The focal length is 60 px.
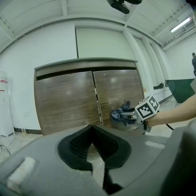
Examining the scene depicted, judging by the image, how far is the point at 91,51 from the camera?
108.2 cm

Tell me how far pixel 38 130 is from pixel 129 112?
124.5 centimetres

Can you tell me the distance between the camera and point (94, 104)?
0.340 meters

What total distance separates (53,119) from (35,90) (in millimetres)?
214

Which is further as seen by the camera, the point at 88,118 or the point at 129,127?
the point at 129,127

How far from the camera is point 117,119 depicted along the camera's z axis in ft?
1.147

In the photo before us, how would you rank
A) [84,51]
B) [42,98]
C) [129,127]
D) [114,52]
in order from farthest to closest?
[114,52]
[84,51]
[129,127]
[42,98]

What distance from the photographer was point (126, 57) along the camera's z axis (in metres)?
1.270

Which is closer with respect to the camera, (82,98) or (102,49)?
(82,98)

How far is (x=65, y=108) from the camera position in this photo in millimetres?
299

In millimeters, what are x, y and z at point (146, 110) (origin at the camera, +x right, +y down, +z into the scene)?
(192, 49, 209)

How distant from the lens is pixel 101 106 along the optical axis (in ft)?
1.145

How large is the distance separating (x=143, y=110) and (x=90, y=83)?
0.962 ft

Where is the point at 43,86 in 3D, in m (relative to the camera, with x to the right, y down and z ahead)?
(-0.316, -0.065, 0.264)

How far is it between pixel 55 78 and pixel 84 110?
0.828ft

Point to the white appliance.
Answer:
(3, 105)

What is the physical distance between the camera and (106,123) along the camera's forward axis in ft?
1.156

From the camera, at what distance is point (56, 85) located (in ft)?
0.941
